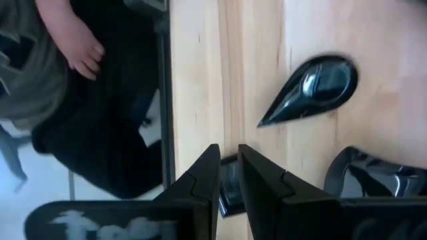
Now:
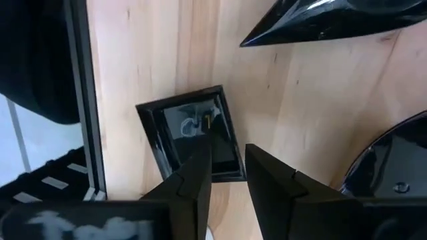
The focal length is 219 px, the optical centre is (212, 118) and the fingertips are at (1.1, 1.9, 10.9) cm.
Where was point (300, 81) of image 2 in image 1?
[294, 143]
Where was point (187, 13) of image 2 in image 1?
[228, 113]
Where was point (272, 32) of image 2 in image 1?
[274, 116]
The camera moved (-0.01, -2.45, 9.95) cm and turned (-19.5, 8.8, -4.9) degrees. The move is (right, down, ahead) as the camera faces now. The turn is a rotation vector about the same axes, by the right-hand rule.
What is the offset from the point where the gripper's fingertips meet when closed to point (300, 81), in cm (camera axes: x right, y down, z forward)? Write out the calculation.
Match in image 1: (294, 143)
Lens distortion: small
Without the rotation = (294, 143) rotated by (19.5, -8.8, 4.9) degrees = (259, 73)
Parallax in x = 259 - 300 = -41 px
Pixels from centre = 259 - 212 = 47 px
Depth = (focal length × move right - pixels from centre × move ahead) / parallax = (219 × (-0.01) - 47 × 9.95) / (-41) = (-2.19 - 467.65) / (-41) = -469.84 / (-41) = 11.5 cm
Right of the camera = (x - centre x) × depth / focal length = (300 - 212) × 11.5 / 219 = 4.6 cm
Down from the camera = (y - centre y) × depth / focal length = (81 - 118) × 11.5 / 219 = -1.9 cm
Offset = (right, down, depth) - fingertips = (4.6, -1.9, 11.5) - (1.1, 1.9, 10.9) = (3.5, -3.8, 0.6) cm
Is that point where the fingertips would close? no
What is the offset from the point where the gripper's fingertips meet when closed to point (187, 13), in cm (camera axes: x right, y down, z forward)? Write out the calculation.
Match in image 1: (228, 113)
Lens distortion: small
Without the rotation = (228, 113) rotated by (19.5, -8.8, 4.9) degrees = (198, 35)
Parallax in y = 35 - 13 = 22 px
Pixels from centre = 35 - 118 = -83 px
Depth = (focal length × move down - pixels from centre × move ahead) / parallax = (219 × (-2.45) - (-83) × 9.95) / 22 = (-536.55 - (-825.85)) / 22 = 289.3 / 22 = 13.2 cm
Right of the camera = (x - centre x) × depth / focal length = (187 - 212) × 13.2 / 219 = -1.5 cm
Down from the camera = (y - centre y) × depth / focal length = (13 - 118) × 13.2 / 219 = -6.3 cm
Offset = (right, down, depth) - fingertips = (-1.5, -6.3, 13.2) - (1.1, 1.9, 10.9) = (-2.6, -8.2, 2.3) cm
Is that point where the fingertips would close? no
